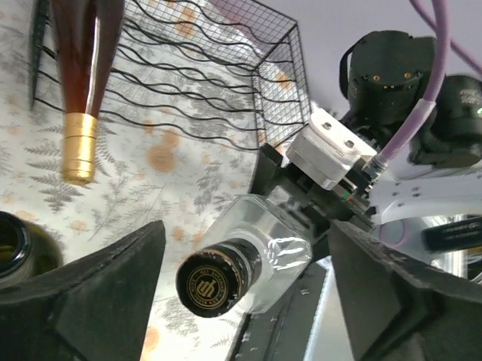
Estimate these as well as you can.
Q: Would you say the dark bottle @ (218, 273) is left or right of the gripper? Answer in a sentence.
A: I'm going with left.
Q: Give the lateral move that would center the gripper on the wine bottle @ (241, 271). Tell me briefly.
A: 0.3 cm left, roughly.
